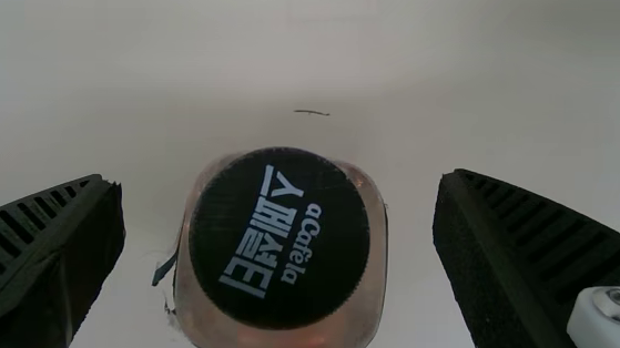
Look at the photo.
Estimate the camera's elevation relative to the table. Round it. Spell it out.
ten inches
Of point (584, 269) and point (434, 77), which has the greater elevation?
point (584, 269)
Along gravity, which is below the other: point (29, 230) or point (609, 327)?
point (29, 230)
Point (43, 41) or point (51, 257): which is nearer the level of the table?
point (43, 41)
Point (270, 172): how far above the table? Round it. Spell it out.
seven inches
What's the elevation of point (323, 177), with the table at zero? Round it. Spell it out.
seven inches
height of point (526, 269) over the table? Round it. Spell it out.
seven inches
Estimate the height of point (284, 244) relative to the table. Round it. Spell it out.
seven inches
